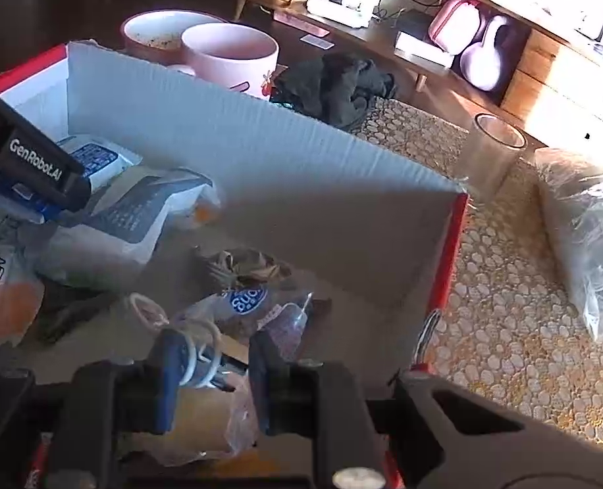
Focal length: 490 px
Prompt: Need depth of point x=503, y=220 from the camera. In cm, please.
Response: Depth: 44.9 cm.

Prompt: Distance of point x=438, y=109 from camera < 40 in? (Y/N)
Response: N

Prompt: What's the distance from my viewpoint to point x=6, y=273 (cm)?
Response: That's 22.5 cm.

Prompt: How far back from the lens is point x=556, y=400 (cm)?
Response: Close to 31.3 cm.

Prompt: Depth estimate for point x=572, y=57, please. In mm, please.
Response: 1253 mm from the camera.

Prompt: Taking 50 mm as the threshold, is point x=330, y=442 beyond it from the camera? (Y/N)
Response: Y

